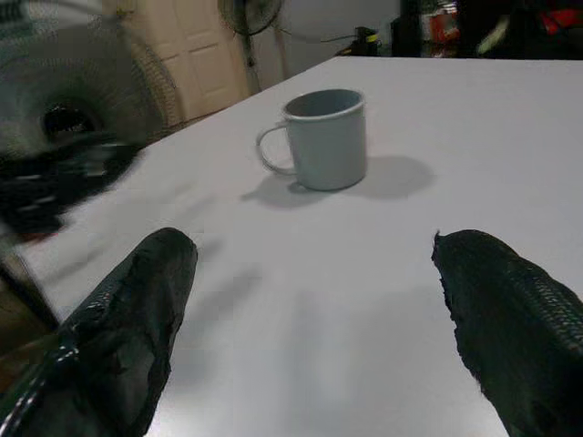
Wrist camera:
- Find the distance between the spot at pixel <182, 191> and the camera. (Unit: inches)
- about 16.3 inches
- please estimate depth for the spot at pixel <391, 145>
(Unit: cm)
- about 41.5 centimeters
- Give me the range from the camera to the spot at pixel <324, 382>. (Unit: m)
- about 0.199 meters
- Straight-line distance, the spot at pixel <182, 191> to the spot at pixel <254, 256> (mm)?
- about 159 millimeters
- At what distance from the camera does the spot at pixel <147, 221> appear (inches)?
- about 14.7 inches
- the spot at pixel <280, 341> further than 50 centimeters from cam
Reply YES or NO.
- NO
